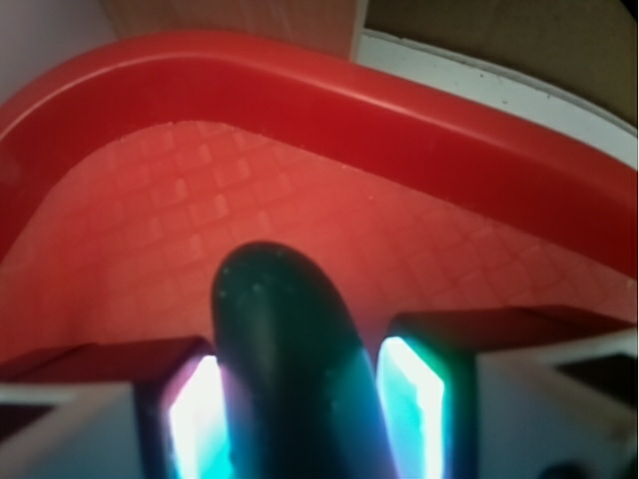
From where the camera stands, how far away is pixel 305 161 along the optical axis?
0.084 meters

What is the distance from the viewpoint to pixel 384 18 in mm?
105

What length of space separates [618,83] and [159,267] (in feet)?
0.470

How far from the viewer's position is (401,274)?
0.241ft

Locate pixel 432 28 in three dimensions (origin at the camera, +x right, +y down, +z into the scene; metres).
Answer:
(0.042, -0.070, 0.102)

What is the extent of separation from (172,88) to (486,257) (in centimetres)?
8.8

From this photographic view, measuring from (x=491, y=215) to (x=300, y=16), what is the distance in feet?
0.207

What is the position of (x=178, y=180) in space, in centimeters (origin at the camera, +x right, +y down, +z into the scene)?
(-3.2, -1.6, 8.3)

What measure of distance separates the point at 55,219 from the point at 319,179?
6.8 centimetres

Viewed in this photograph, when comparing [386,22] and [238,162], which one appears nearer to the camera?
[238,162]

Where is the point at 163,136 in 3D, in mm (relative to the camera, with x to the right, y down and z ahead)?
(-38, -29, 88)

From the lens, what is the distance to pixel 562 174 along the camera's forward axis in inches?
2.52

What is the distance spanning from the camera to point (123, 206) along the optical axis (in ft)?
0.264

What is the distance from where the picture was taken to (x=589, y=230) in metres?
0.069

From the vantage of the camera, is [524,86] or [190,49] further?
[524,86]

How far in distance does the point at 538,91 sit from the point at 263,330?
0.117 metres

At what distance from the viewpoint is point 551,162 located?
64mm

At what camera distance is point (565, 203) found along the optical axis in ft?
0.221

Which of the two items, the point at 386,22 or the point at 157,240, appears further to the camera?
the point at 386,22

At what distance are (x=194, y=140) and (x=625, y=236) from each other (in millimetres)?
106

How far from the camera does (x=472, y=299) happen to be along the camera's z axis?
71 mm
